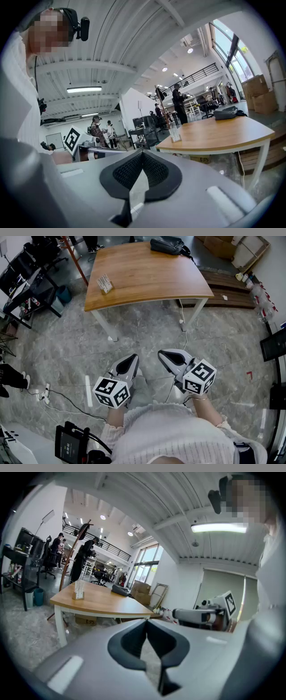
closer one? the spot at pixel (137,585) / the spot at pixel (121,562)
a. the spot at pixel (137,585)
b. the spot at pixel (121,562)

a

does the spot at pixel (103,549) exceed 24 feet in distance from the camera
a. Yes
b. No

b

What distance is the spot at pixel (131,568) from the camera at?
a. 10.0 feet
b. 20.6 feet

b

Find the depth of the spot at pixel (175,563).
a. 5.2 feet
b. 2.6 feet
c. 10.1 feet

c

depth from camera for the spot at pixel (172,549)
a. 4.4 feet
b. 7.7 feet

b

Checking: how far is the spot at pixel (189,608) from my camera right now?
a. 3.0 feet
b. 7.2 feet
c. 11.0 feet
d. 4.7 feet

b

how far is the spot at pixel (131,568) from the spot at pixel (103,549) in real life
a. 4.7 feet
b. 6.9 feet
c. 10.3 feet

c

